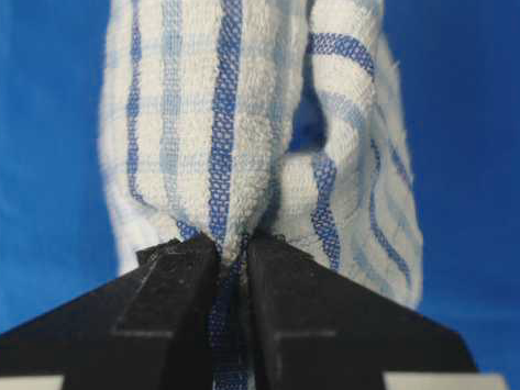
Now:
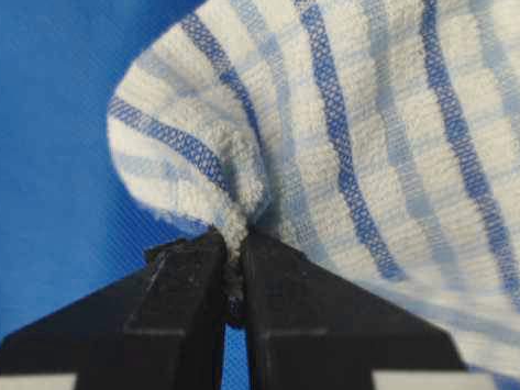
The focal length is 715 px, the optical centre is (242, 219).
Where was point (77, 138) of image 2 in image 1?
out of view
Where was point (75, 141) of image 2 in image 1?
out of view
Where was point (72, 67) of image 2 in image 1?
out of view
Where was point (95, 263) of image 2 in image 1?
out of view
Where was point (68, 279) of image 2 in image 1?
out of view
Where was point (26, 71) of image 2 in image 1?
out of view
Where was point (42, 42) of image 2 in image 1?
out of view
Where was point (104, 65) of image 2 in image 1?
out of view
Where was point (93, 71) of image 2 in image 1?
out of view
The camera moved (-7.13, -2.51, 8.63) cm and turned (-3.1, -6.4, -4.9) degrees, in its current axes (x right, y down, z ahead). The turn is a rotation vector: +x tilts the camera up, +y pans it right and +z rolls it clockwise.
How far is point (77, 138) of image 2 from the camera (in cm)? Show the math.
Same point in image 1: out of view, so can't triangulate
Depth ~ 20.3 cm
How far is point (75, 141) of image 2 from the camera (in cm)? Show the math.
Same point in image 1: out of view, so can't triangulate
Depth ~ 20.3 cm
